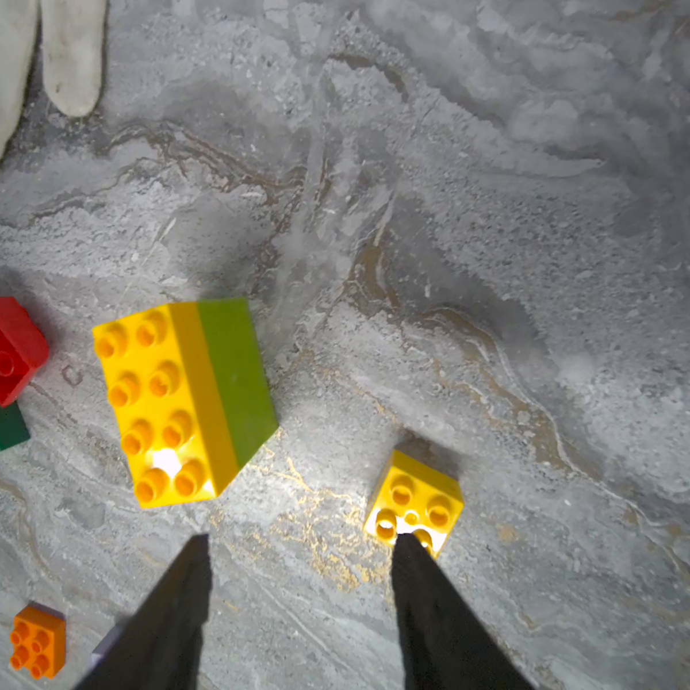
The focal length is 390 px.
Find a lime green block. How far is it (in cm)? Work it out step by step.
Pixel: (224, 314)
Endpoints: (221, 300), (258, 448)
Size in the image = √((258 − 221)² + (448 − 300)²) = 153 px
Actual size ≈ 6.2 cm
Distance from the camera = focal length × actual size / size in the image = 390 × 6.2 / 153 = 15.8 cm
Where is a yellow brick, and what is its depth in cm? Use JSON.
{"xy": [420, 499], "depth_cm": 16.2}
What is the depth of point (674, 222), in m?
0.149
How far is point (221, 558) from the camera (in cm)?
21.1
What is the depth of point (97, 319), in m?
0.216
